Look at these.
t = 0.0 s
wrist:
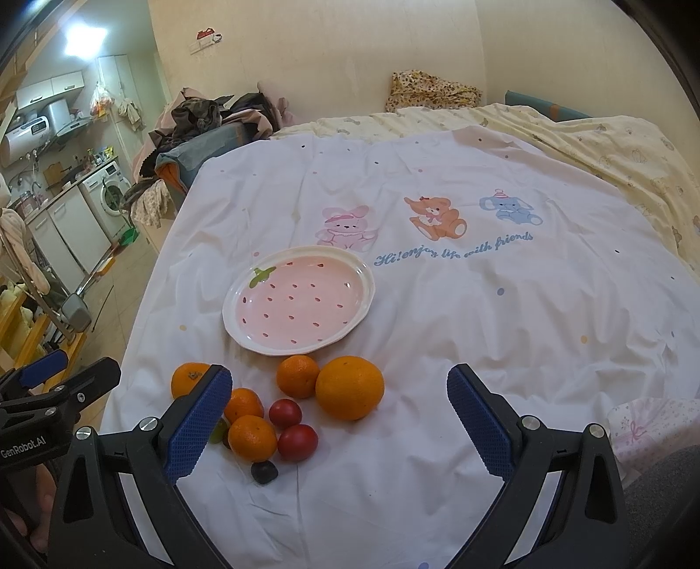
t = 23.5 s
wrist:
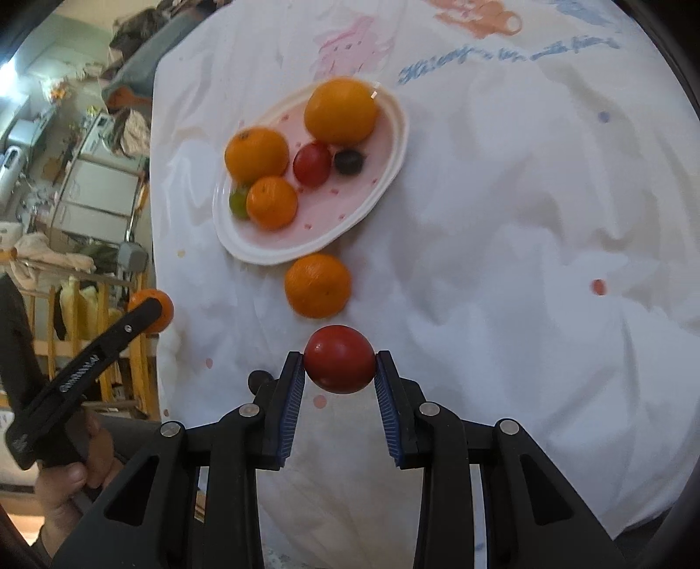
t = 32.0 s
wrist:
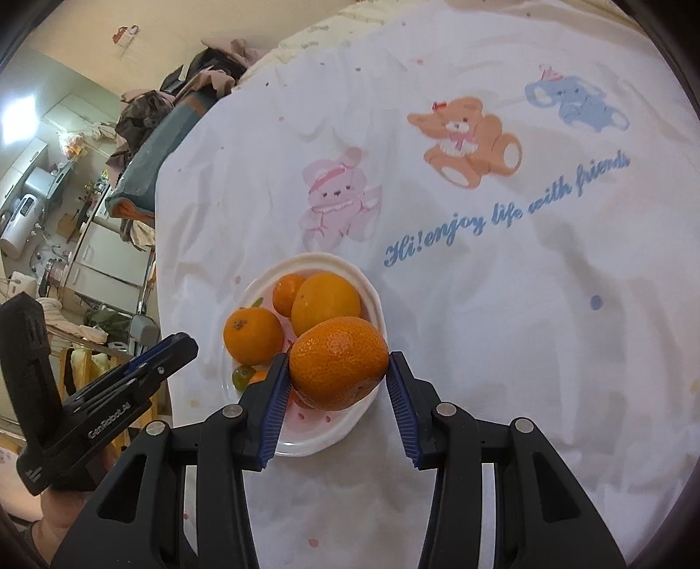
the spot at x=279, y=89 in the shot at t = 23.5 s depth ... 0.255 meters
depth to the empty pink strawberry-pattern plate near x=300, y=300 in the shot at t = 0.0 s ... 0.362 meters
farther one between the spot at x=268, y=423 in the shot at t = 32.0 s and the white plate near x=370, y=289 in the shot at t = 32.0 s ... the white plate near x=370, y=289 in the shot at t = 32.0 s
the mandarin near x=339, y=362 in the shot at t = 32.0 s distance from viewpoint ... 0.103 meters
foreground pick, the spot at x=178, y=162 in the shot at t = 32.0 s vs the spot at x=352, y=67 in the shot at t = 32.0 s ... the spot at x=352, y=67 in the shot at t = 32.0 s
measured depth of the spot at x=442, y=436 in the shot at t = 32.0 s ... 0.066 meters
